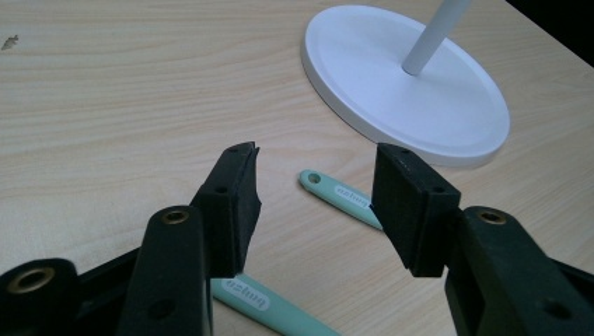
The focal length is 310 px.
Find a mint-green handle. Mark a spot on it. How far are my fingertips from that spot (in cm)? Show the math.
Where the fingertips would meet: pixel (324, 173), depth ≈ 11.2 cm
Mint-green handle: pixel (336, 192), depth ≈ 18.7 cm
Forward = object depth - fingertip depth = 18.7 - 11.2 = 7.5 cm
Right of the fingertips ≈ 1.5 cm
Down from the fingertips ≈ 1.3 cm
Total distance = sqrt(forward^2 + right^2 + down^2) = sqrt(7.5^2 + 1.5^2 + 1.3^2) = 7.8 cm
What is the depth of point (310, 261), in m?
0.17
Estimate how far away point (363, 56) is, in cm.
27.9
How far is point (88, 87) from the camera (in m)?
0.19
